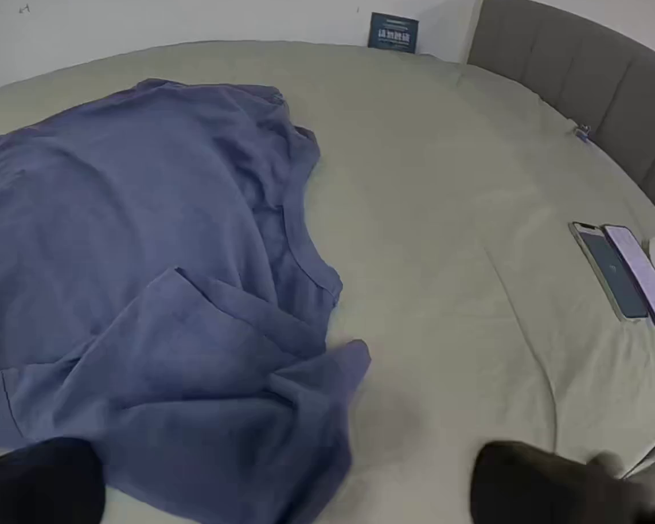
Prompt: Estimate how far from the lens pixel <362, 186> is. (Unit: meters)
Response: 0.364 m

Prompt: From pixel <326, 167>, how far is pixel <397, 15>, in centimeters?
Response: 97.1 cm

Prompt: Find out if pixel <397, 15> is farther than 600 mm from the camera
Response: yes

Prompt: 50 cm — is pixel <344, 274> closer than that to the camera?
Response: yes

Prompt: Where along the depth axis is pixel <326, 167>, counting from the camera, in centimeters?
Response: 38.3 cm

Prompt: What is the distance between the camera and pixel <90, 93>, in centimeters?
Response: 54.1 cm

